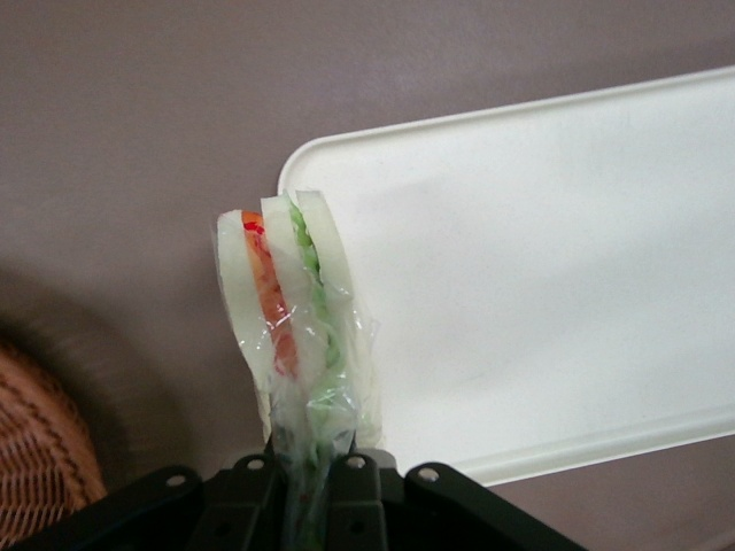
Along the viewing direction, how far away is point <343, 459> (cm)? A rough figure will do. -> 12
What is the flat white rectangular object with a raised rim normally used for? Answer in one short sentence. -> It is a tray, normally used for holding or carrying items such as food.
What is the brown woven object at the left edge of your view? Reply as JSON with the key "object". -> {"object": "wicker basket"}
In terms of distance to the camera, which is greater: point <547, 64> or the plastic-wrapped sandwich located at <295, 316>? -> point <547, 64>
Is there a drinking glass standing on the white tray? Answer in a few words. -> No, there isn't.
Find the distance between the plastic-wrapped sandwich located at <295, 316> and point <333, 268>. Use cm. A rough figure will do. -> 2
